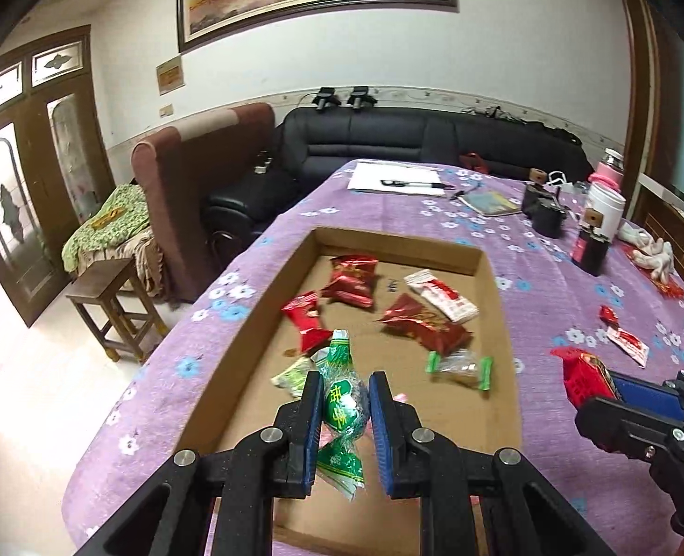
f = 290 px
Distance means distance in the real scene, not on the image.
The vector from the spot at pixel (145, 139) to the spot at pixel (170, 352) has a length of 112.5 centimeters.
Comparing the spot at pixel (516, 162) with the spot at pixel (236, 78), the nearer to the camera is the spot at pixel (516, 162).
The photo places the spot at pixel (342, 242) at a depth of 34.2 centimeters.
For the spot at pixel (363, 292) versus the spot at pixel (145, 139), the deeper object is the spot at pixel (145, 139).
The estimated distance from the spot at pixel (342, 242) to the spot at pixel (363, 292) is 9.4 centimeters.
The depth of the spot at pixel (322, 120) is 141.5 centimeters.
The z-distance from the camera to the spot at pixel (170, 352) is 23.2 centimeters.
